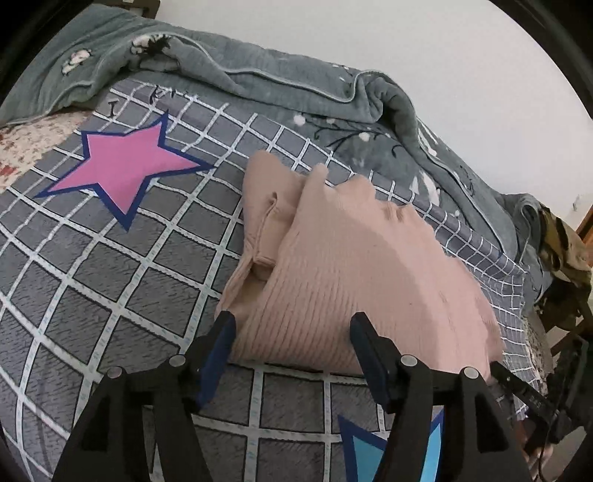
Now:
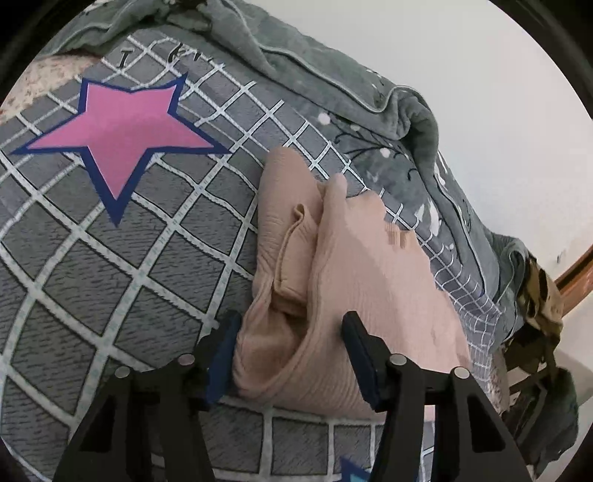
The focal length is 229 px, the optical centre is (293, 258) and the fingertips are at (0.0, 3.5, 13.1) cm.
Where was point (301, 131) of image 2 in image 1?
[279, 136]
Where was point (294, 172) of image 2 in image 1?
[270, 170]
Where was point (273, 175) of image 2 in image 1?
[250, 176]
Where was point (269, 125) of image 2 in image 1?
[249, 137]
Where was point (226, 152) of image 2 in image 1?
[211, 168]
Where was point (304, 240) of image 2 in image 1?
[279, 220]
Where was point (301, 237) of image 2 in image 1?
[275, 218]
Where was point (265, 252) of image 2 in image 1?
[248, 235]
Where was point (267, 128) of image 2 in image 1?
[248, 140]
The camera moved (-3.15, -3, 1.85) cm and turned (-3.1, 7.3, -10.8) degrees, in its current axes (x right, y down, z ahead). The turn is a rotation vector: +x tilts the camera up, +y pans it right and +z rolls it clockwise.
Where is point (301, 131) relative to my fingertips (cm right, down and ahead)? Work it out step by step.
In image 1: (279, 136)
Lens distortion: significant, but it mostly cancels in the depth
Corrected for the turn = (279, 136) rotated by (3.1, -7.3, 10.8) degrees = (274, 115)
Disparity in x = 274 − 301 = -27 px
Pixels from centre = 274 − 293 = -19 px
Depth = (focal length × move right − pixels from centre × move ahead) ÷ disparity = (229 × (-3.15) − (-19) × 1.85) ÷ (-27) = (-721.35 − (-35.15)) ÷ (-27) = -686.2 ÷ (-27) = 25.4 cm
Right of the camera ≈ 1.1 cm
Down from the camera ≈ -15.8 cm
From the fingertips = (right, down, depth) − fingertips = (1.1, -15.8, 25.4) − (0.0, 3.5, 13.1) = (1.1, -19.3, 12.3) cm
If I closed now, would that point be between the fingertips? no
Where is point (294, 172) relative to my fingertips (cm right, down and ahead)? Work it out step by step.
In image 1: (270, 170)
Lens distortion: small
Corrected for the turn = (270, 170) rotated by (3.1, -7.3, 10.8) degrees = (258, 148)
Disparity in x = 258 − 294 = -36 px
Pixels from centre = 258 − 293 = -35 px
Depth = (focal length × move right − pixels from centre × move ahead) ÷ disparity = (229 × (-3.15) − (-35) × 1.85) ÷ (-36) = (-721.35 − (-64.75)) ÷ (-36) = -656.6 ÷ (-36) = 18.2 cm
Right of the camera ≈ 0.1 cm
Down from the camera ≈ -7.2 cm
From the fingertips = (right, down, depth) − fingertips = (0.1, -7.2, 18.2) − (0.0, 3.5, 13.1) = (0.1, -10.7, 5.1) cm
If I closed now, would that point be between the fingertips? no
